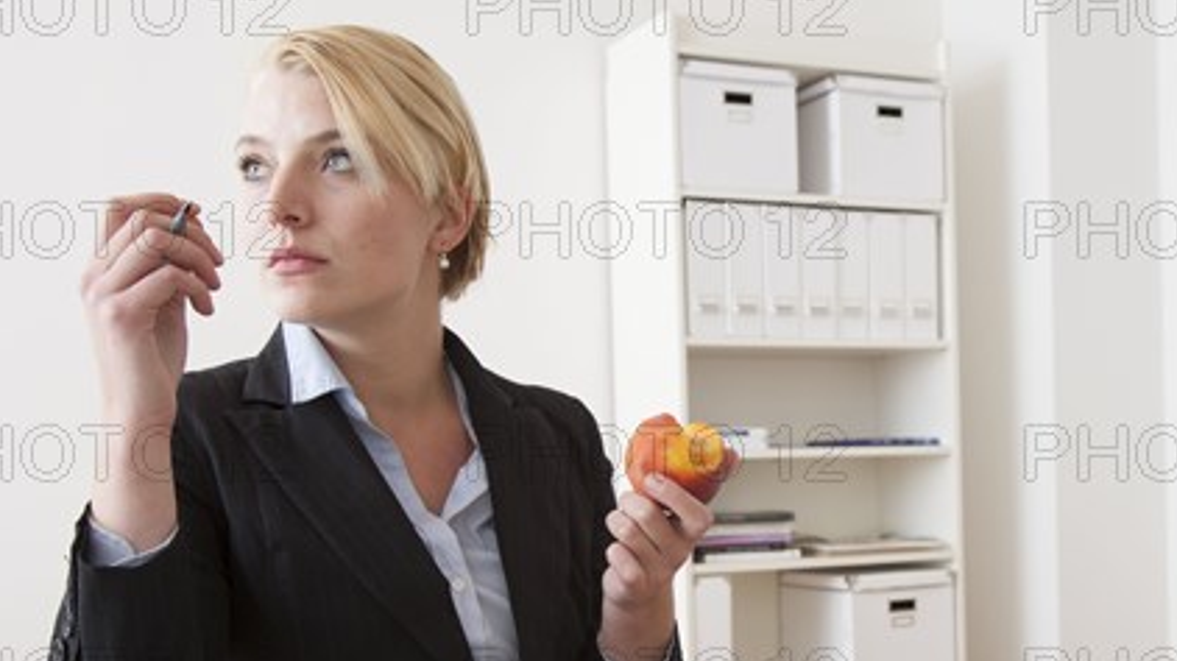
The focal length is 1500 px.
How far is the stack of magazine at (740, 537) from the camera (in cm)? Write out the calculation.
Edges: (698, 543), (796, 532)
True size ≈ 22.7 cm
Apparent size = √((796 - 698)² + (543 - 532)²) = 99 px
Depth = focal length × true size / apparent size = 1500 × 22.7 / 99 = 343.9 cm
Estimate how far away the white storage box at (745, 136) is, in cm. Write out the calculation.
Edges: (736, 63), (736, 198)
True size ≈ 29.9 cm
Apparent size = 198 - 63 = 135 px
Depth = focal length × true size / apparent size = 1500 × 29.9 / 135 = 332.2 cm
